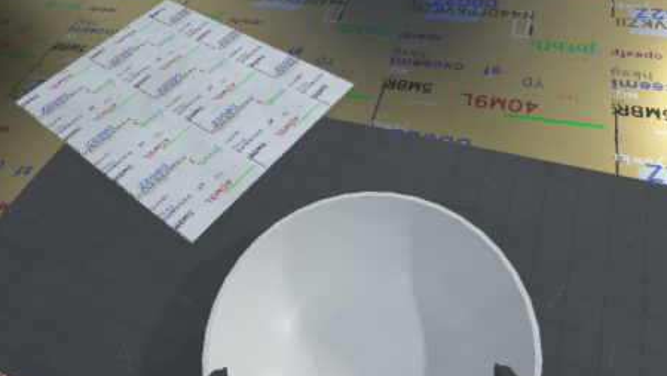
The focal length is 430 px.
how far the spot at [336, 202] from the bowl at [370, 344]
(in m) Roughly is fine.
0.09

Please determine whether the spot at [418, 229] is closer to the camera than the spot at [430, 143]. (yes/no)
Yes.

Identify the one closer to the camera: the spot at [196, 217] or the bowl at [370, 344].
bowl at [370, 344]

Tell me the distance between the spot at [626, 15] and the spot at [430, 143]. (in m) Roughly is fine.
0.25

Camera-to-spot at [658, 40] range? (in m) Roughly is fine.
0.40

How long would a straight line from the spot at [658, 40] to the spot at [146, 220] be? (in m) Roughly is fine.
0.49

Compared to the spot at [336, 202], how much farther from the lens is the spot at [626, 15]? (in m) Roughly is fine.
0.14

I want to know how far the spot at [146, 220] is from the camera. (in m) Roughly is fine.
0.37

